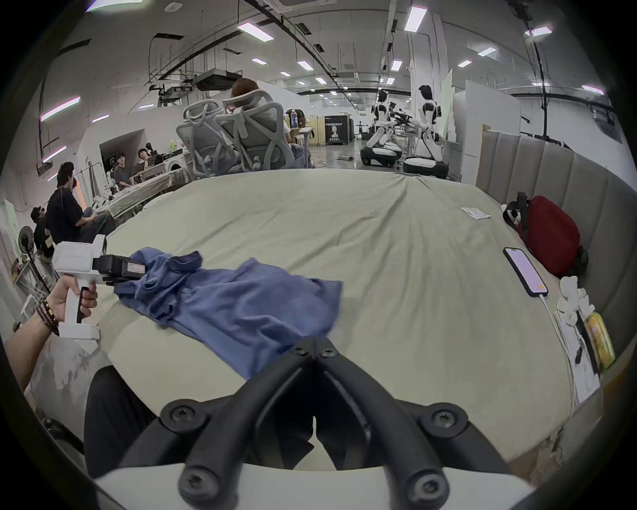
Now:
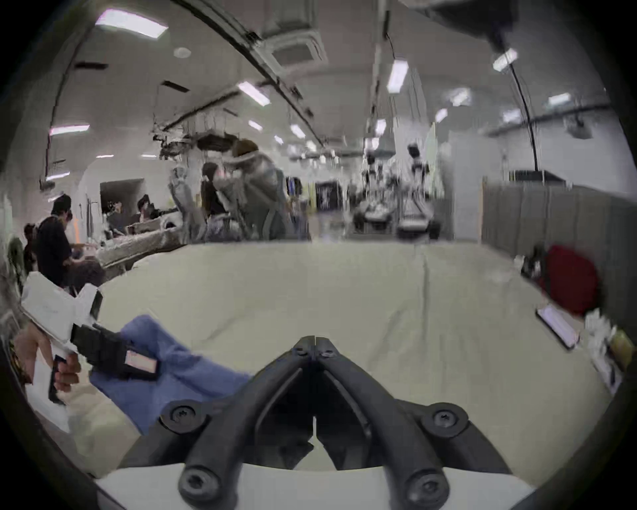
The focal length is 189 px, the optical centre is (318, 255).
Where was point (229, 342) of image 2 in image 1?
[223, 240]
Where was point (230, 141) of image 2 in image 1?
[232, 79]
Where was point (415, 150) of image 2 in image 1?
[427, 91]
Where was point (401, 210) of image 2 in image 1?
[410, 149]
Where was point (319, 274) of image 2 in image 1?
[306, 193]
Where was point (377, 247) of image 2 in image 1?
[368, 176]
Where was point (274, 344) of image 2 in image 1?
[255, 238]
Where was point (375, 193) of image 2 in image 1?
[384, 130]
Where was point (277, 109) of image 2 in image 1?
[283, 45]
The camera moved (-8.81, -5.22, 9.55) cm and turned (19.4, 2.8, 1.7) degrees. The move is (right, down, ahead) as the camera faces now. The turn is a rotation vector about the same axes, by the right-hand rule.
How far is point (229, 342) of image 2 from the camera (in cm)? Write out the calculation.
Match in image 1: (223, 240)
Lens distortion: too large to triangulate
Depth ≈ 31.1 cm
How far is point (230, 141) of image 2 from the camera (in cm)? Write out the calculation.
Match in image 1: (232, 79)
Lens distortion: too large to triangulate
Depth ≈ 552.5 cm
